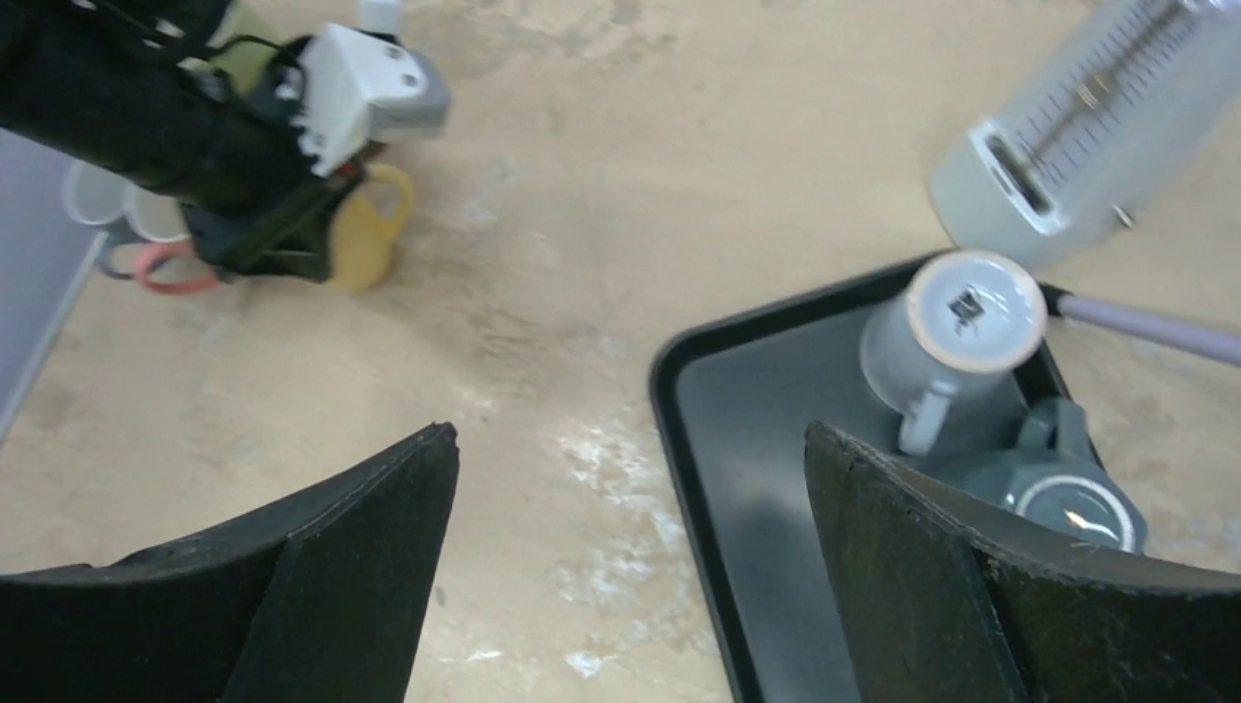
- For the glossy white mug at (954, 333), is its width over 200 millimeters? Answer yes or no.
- No.
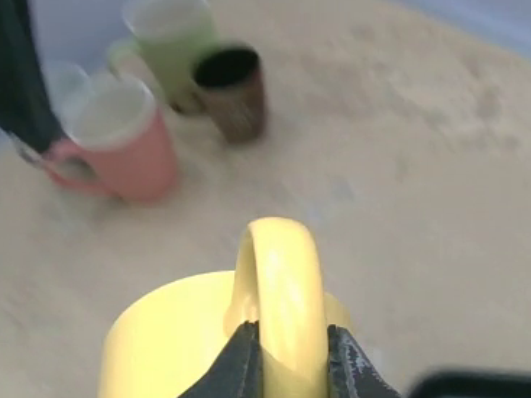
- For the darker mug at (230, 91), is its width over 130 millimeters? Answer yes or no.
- No.
